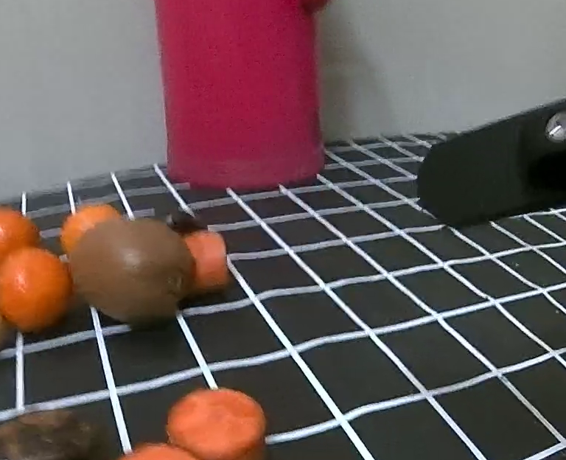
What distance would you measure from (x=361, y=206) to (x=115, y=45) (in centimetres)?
26.6

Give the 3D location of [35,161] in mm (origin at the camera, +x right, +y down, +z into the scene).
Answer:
(-225, -72, 474)

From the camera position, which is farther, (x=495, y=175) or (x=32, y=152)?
(x=32, y=152)

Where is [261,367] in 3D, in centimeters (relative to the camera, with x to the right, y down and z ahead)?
(-0.9, 5.9, 23.1)

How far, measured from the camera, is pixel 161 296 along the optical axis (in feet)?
0.80

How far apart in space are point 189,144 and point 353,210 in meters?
0.14

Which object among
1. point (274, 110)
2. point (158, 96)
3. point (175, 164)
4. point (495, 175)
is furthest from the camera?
point (158, 96)

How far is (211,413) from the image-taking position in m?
0.17

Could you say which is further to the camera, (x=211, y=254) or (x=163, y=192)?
(x=163, y=192)

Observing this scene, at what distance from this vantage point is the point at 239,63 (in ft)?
1.32

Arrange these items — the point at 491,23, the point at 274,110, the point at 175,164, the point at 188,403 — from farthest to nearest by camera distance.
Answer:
the point at 491,23
the point at 175,164
the point at 274,110
the point at 188,403

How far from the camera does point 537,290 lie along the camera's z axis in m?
0.31

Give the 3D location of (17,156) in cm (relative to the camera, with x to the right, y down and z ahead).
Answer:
(-24.0, -7.7, 46.6)

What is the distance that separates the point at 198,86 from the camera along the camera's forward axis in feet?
1.36

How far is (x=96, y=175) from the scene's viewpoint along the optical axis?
0.50m

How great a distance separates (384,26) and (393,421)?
482mm

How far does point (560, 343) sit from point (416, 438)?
0.12 metres

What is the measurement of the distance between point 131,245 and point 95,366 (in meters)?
0.06

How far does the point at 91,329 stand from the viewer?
0.26 metres

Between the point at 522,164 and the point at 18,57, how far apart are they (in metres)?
0.46

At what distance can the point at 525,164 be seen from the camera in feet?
0.32

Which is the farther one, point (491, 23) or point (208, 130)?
point (491, 23)

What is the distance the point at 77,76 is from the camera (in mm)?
469
